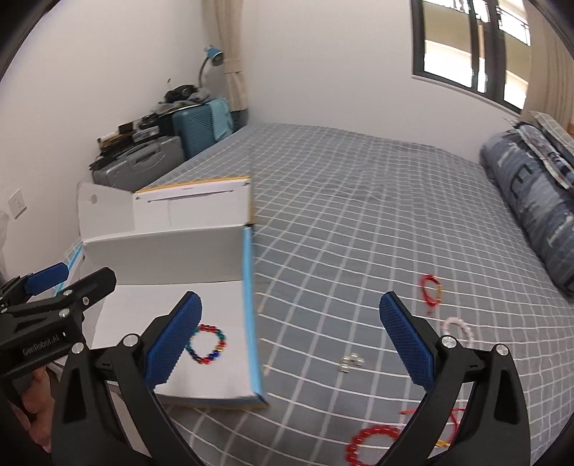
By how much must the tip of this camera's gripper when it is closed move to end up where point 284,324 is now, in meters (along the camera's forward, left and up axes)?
(0.185, 0.014, -0.100)

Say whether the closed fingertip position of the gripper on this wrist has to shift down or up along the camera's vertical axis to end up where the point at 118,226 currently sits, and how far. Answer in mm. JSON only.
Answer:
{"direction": "up", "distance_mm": 55}

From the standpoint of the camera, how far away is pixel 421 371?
6.1 centimetres

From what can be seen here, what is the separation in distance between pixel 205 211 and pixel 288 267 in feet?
0.860

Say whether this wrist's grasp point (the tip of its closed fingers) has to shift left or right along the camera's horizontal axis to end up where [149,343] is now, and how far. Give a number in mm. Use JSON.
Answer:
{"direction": "left", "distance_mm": 55}

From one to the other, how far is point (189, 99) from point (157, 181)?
1.797ft

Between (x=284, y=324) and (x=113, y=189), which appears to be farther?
(x=113, y=189)

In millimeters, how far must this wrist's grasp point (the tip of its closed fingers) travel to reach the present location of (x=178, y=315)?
69

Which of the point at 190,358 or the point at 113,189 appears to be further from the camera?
the point at 113,189

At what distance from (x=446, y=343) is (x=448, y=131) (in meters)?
1.235

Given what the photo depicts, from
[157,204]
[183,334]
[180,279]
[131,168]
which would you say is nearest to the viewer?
[183,334]

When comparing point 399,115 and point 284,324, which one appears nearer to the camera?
point 284,324

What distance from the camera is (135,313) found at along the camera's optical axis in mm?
302

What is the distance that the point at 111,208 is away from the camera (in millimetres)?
379

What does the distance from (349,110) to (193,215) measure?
0.967 meters

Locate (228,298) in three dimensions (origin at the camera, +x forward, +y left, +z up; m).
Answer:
(0.349, 0.109, -0.108)

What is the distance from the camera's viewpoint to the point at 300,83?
102.3 centimetres

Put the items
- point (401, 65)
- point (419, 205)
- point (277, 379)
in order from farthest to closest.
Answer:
point (401, 65), point (419, 205), point (277, 379)

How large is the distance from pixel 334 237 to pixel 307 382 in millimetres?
321

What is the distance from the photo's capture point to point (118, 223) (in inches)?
16.13

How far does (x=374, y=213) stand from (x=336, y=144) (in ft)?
1.808

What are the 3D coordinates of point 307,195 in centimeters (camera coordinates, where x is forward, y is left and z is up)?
(65.1, -4.2, 11.2)

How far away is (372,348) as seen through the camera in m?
0.274

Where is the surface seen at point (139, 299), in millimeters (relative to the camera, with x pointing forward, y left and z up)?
(327, 288, -123)

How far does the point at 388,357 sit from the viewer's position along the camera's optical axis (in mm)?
260

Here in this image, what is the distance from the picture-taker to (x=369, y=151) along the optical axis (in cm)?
93.7

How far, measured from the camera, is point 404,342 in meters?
0.081
